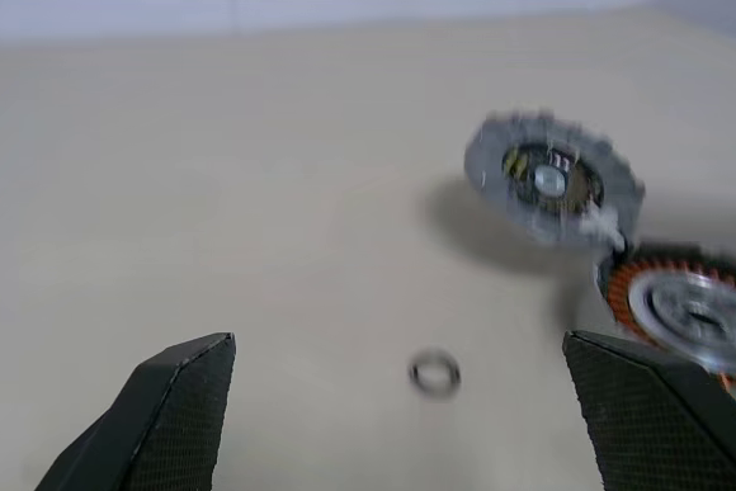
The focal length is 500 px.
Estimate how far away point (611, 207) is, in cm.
23.7
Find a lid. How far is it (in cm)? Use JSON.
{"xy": [560, 180], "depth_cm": 24.6}
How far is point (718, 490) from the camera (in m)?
0.060
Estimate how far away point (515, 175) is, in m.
0.240
